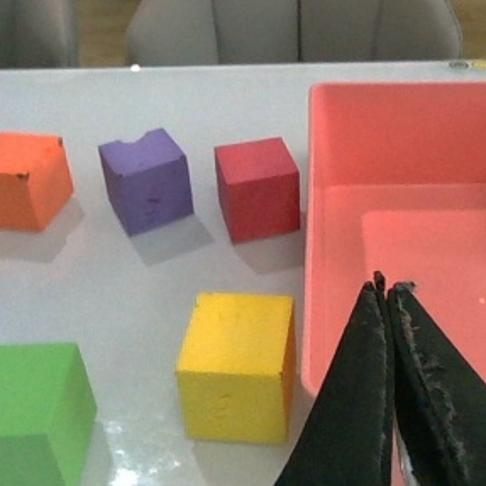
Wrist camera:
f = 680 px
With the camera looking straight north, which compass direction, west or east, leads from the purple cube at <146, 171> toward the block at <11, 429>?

west

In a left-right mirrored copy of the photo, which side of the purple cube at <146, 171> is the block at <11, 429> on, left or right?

right

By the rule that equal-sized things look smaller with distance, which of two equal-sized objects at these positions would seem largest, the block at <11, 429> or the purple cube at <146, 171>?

the block

